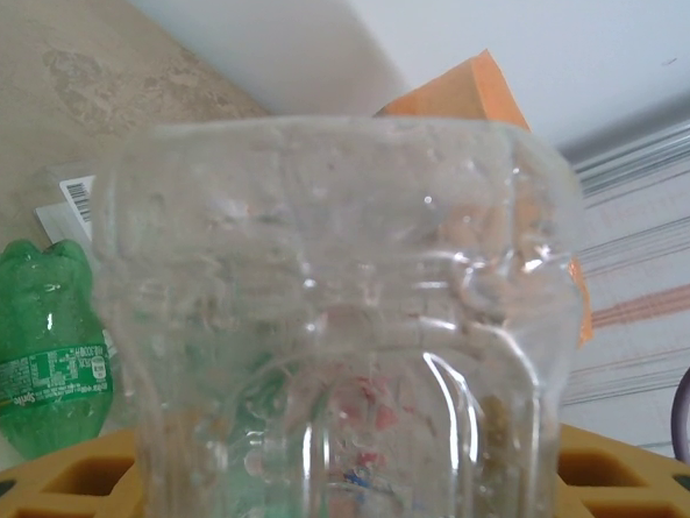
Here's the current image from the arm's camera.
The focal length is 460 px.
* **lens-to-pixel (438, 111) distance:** 337 mm
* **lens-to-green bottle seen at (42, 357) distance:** 246 mm
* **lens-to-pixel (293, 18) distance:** 564 mm
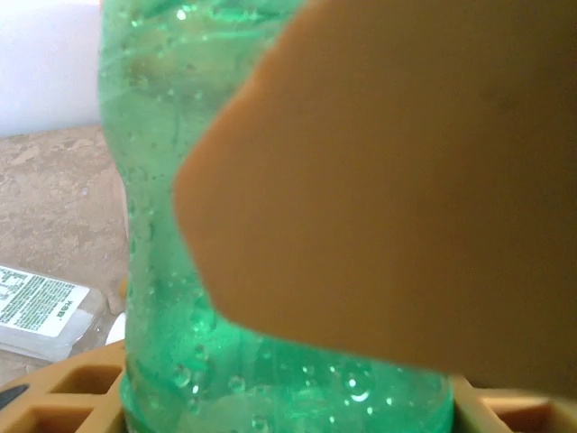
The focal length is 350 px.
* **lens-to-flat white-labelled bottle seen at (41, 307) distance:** 293 mm
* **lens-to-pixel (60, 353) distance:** 290 mm
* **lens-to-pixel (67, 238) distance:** 400 mm
